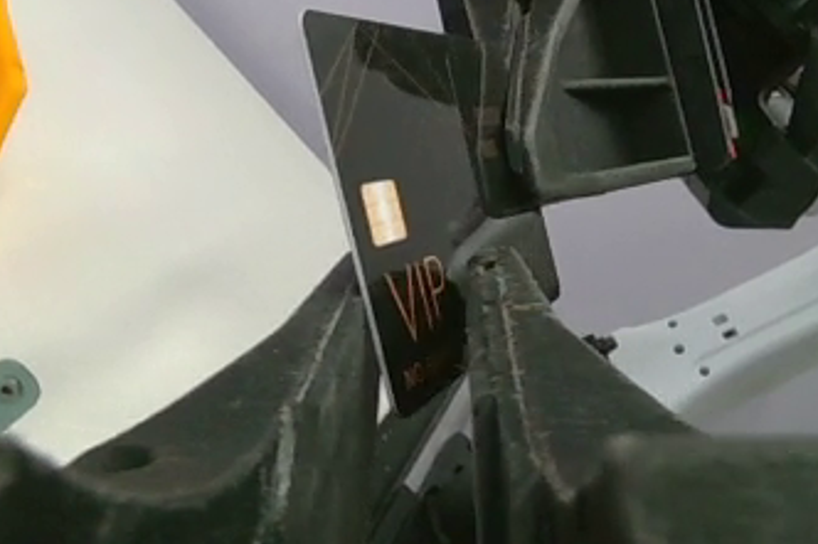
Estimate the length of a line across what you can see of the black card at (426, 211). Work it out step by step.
Real size ≈ 5.6 cm
Opposite edges: (387, 26), (460, 373)
Size in pixels = √((460 - 387)² + (373 - 26)²) = 355 px
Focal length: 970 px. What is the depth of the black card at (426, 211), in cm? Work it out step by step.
Distance = focal length · real size / size in pixels = 970 · 5.6 / 355 = 15.3 cm
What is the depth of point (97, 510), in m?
0.041
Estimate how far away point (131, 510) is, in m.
0.042
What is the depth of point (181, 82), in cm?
74.7
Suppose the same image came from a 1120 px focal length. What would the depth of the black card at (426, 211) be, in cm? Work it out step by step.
Distance = focal length · real size / size in pixels = 1120 · 5.6 / 355 = 17.7 cm
